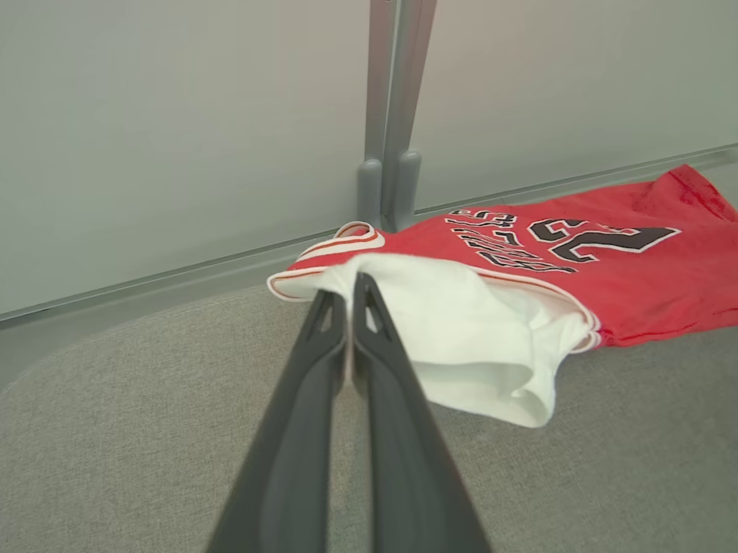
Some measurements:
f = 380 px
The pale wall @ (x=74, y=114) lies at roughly 37.4 centimeters from the camera.
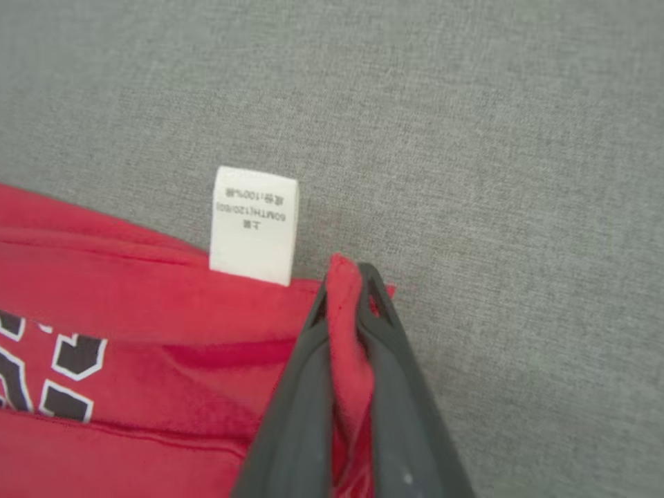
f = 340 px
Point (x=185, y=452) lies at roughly 13.2 centimeters from the camera.
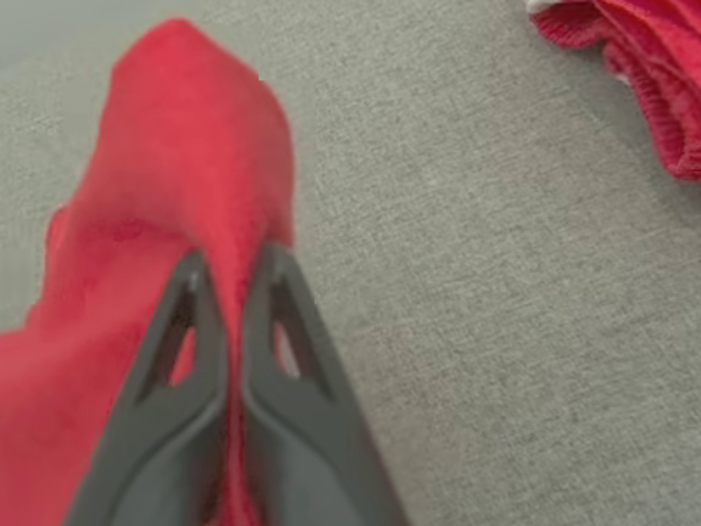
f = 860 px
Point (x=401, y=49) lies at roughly 32.6 centimeters from the camera.
